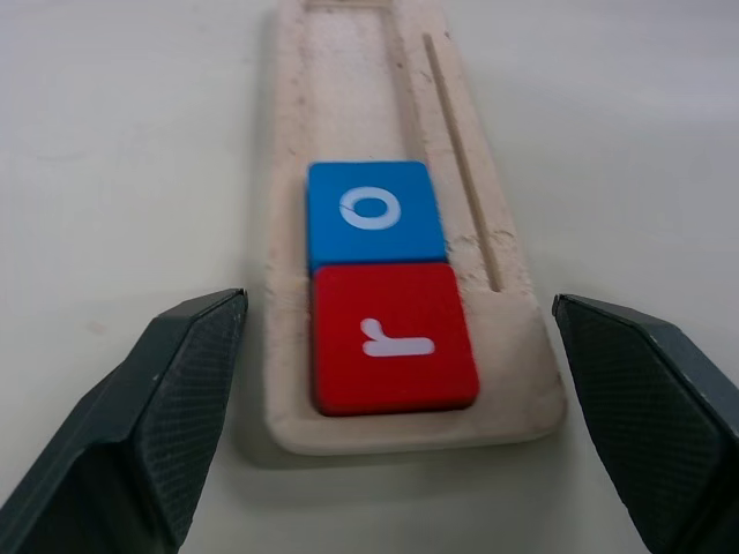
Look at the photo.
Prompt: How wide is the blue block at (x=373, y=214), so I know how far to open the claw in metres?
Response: 0.029

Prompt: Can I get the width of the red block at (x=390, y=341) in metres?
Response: 0.030

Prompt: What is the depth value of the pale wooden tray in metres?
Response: 0.149

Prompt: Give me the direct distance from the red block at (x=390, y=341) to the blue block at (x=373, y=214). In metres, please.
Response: 0.031

